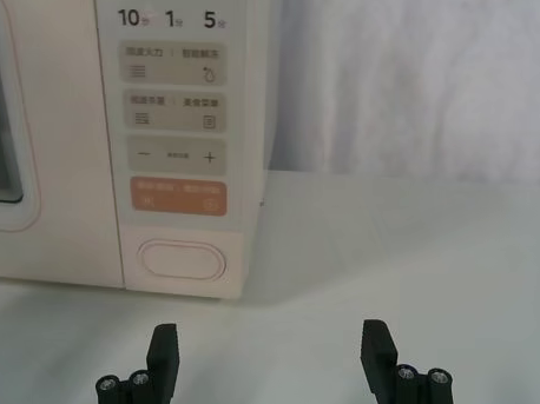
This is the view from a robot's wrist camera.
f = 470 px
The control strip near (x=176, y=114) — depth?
0.255 m
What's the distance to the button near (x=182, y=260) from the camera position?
0.300 m
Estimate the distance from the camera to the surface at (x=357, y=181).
0.527 m
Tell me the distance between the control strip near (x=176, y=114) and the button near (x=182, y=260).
0.098 m
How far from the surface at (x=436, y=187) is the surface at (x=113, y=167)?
0.373 m
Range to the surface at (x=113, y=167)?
0.272 m
